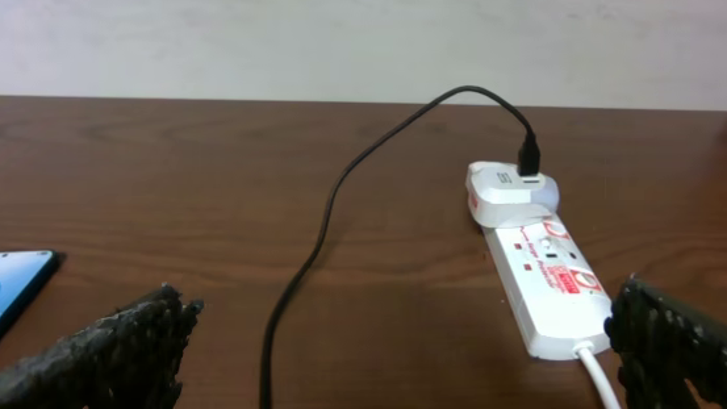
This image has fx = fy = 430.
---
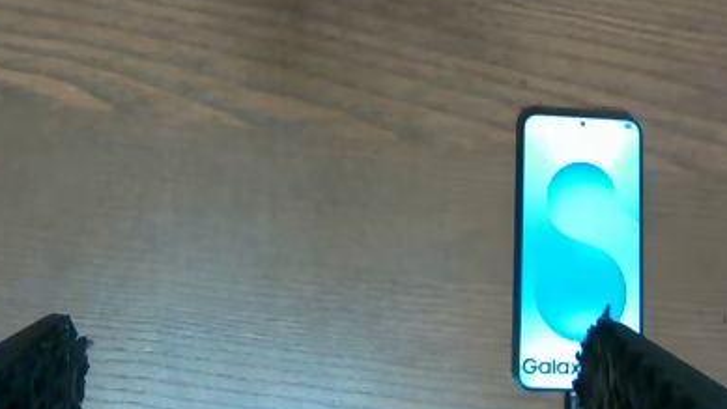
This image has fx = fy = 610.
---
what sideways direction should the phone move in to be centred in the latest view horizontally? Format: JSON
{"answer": "left"}
